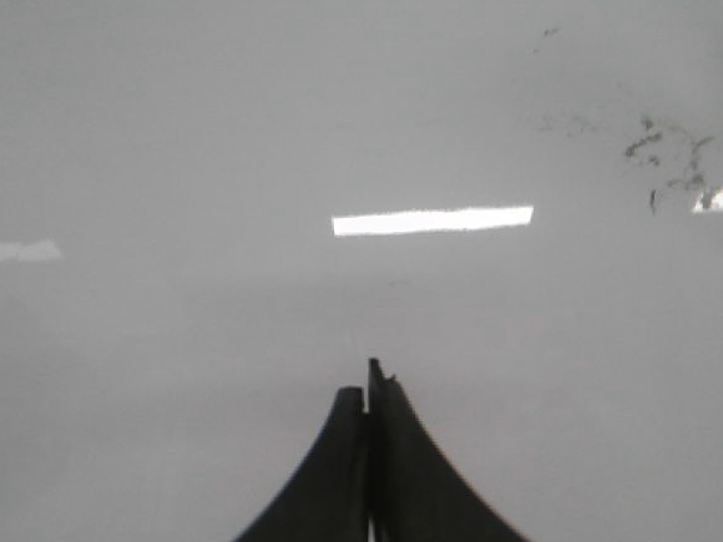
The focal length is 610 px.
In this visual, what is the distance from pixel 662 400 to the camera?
0.356m

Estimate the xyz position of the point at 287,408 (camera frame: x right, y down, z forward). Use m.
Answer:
(-0.046, 0.085, 0.381)

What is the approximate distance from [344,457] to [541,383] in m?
0.301

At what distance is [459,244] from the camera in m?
0.371

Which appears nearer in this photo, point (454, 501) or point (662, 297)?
point (454, 501)

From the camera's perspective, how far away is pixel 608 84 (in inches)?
14.74

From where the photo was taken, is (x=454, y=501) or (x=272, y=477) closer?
(x=454, y=501)

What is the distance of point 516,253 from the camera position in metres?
0.368

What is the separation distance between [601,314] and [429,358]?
0.340ft

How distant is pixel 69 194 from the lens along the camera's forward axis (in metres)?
0.396

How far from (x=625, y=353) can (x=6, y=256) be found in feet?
1.269

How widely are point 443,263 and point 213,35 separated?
0.207 meters

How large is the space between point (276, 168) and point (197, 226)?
2.43 inches

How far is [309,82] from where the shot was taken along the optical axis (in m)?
0.388

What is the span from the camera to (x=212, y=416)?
0.386m

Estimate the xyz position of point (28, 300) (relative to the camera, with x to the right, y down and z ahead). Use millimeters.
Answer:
(-213, 19, 396)

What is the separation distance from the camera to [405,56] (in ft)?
1.266

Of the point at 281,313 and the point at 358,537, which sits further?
the point at 281,313

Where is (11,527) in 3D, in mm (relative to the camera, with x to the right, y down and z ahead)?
(-222, 163, 395)

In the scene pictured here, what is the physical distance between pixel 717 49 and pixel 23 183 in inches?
17.36

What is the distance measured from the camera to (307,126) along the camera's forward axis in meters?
0.385
